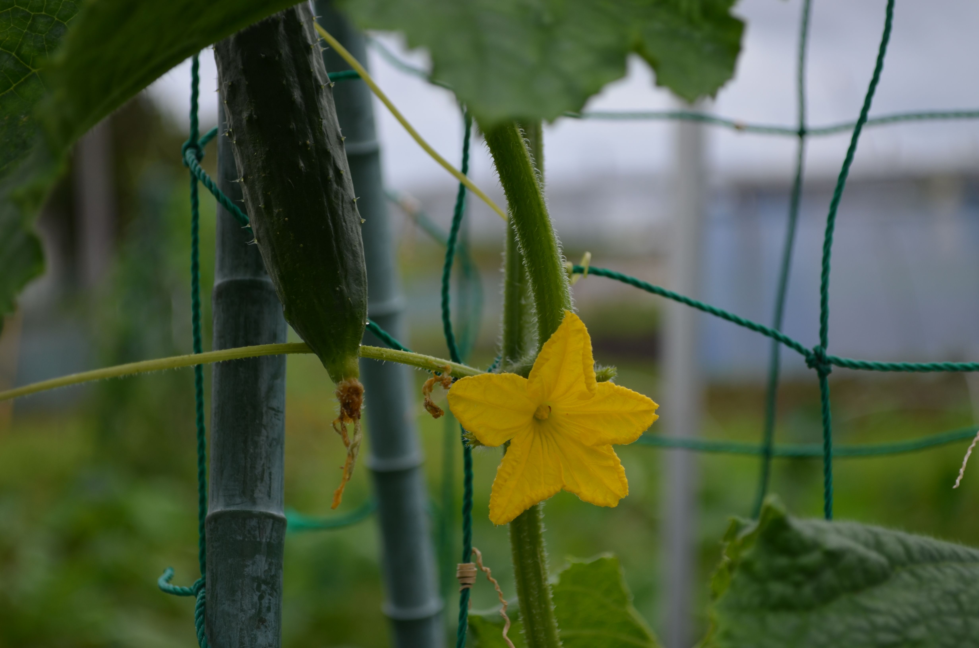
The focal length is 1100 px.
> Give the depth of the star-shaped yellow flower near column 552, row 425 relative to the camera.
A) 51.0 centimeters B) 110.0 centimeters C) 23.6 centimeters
C) 23.6 centimeters
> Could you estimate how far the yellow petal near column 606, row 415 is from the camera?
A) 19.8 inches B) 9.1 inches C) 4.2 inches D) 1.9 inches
B) 9.1 inches
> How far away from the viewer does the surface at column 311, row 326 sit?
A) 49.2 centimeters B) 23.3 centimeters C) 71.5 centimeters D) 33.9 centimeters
B) 23.3 centimeters
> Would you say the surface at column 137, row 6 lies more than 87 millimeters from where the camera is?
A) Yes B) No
A) Yes
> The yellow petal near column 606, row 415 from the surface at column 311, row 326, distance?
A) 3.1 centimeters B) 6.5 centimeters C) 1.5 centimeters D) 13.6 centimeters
B) 6.5 centimeters
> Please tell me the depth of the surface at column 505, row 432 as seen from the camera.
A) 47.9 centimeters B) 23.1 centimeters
B) 23.1 centimeters
